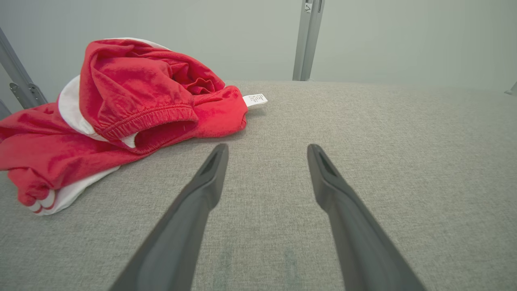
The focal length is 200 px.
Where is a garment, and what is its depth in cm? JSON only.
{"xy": [121, 117], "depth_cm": 18.0}
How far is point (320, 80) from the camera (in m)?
0.767
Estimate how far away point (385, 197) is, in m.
0.190
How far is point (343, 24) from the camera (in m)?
0.643
